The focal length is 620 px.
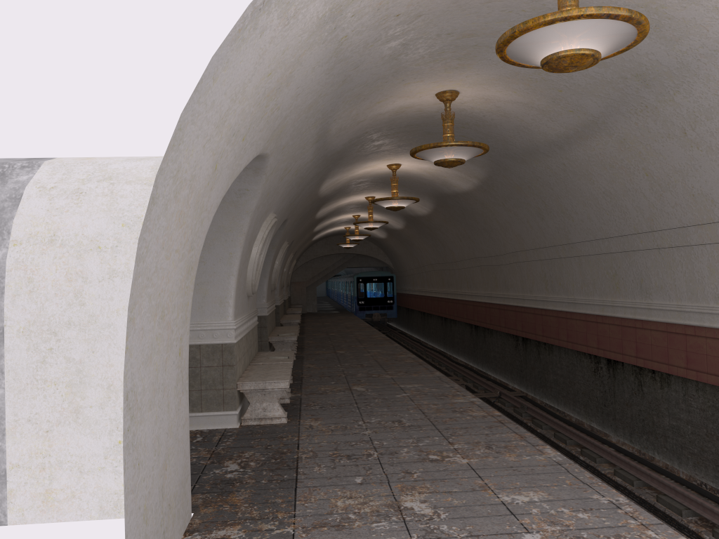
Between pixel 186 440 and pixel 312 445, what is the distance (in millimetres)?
2175

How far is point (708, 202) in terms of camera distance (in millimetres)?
6906

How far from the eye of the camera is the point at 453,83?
24.9ft

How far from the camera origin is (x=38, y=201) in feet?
15.5

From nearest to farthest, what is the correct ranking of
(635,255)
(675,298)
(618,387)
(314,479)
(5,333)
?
(5,333)
(314,479)
(675,298)
(635,255)
(618,387)

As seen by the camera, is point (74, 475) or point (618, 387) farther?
point (618, 387)

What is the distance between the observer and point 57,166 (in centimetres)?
512

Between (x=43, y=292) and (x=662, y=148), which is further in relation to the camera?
(x=662, y=148)

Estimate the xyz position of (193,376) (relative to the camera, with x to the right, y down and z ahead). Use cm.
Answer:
(-190, 123, 714)

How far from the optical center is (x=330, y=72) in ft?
17.6

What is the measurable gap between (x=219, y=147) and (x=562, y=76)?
14.8ft

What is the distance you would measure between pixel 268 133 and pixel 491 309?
1186cm

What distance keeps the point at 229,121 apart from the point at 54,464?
273 centimetres

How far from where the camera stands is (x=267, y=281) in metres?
13.2

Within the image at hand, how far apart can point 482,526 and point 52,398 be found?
3109mm

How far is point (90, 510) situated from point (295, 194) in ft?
21.2

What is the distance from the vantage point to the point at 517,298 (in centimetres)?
1395

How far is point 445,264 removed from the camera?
20.5 metres

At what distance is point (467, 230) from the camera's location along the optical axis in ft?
52.9

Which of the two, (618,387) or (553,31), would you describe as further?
(618,387)

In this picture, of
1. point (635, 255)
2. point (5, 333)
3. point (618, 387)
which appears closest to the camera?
point (5, 333)

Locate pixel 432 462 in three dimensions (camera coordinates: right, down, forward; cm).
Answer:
(65, 173, 556)

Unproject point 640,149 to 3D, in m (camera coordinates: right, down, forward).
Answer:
(3.33, -1.43, 7.38)
